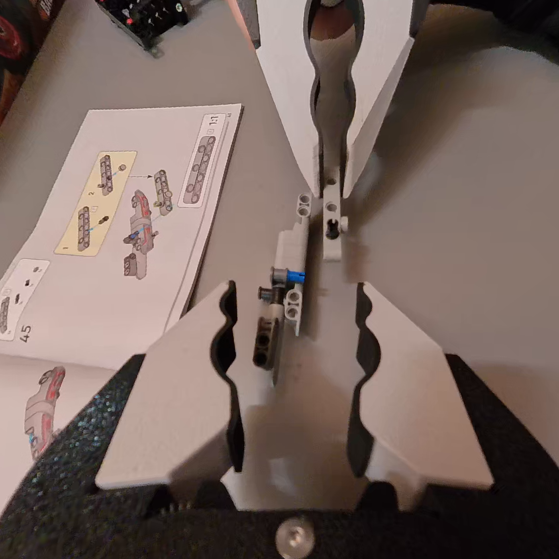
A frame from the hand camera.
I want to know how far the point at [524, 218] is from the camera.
Around 171 mm
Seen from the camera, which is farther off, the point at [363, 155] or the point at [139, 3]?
The point at [139, 3]
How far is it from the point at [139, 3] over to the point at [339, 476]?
Around 371 mm
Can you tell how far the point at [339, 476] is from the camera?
Around 134 mm
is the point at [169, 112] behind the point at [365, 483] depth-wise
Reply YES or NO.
YES
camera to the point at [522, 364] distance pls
Around 139 mm
